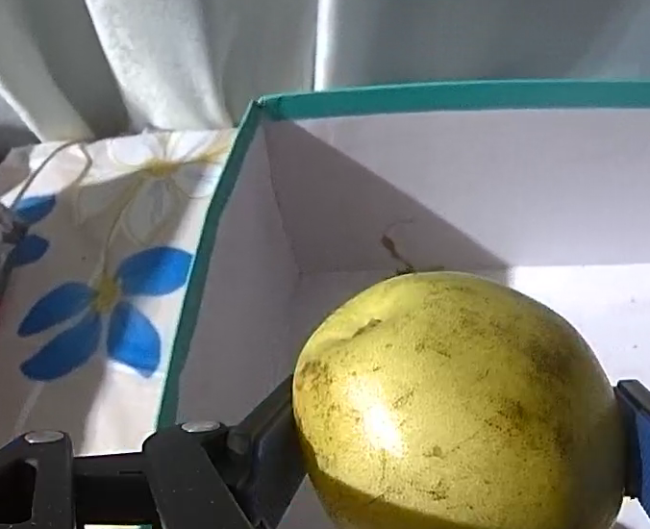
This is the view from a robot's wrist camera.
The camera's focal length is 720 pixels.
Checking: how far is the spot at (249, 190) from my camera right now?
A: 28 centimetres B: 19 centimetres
A
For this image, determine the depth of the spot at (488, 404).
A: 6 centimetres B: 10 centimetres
B
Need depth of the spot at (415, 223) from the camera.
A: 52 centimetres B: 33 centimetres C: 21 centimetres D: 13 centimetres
B
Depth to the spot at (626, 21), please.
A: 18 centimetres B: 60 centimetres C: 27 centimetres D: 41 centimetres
D
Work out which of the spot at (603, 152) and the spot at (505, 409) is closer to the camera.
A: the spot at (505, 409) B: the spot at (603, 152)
A
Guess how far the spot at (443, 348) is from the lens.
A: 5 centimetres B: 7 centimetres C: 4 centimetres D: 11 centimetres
D
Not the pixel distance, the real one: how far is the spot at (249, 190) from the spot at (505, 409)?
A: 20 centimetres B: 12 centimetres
A
